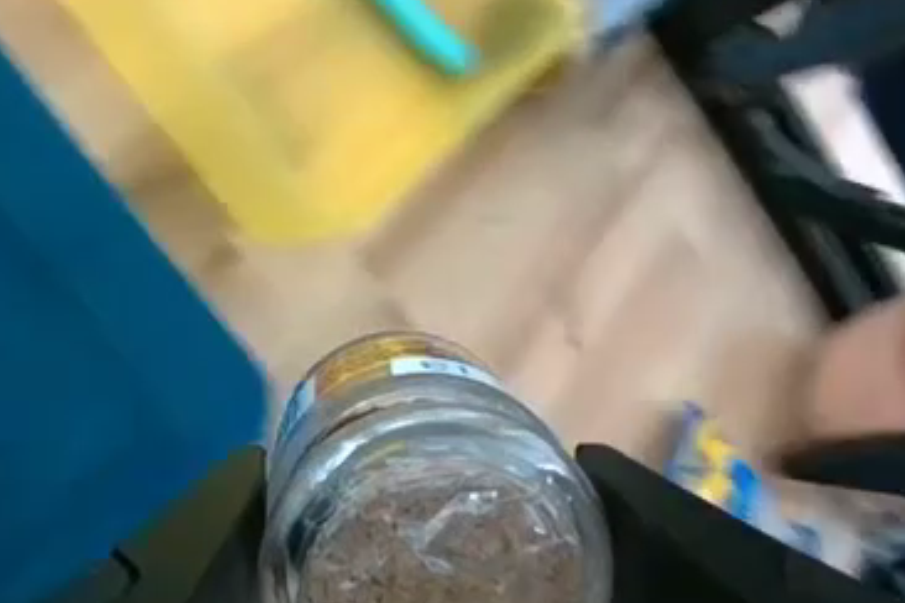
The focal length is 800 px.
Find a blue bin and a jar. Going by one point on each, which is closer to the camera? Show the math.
Blue bin: at (8, 381), depth ≈ 28.3 cm
Jar: at (436, 537), depth ≈ 8.2 cm
Comparison: 8.2 < 28.3
Closer to the camera: jar
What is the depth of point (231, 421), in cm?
28.4
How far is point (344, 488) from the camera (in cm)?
8.3
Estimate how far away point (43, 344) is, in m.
0.29
